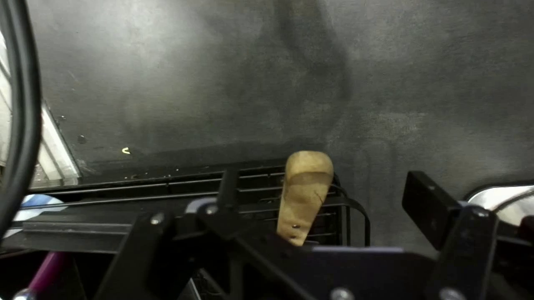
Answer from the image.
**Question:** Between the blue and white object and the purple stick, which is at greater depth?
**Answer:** blue and white object

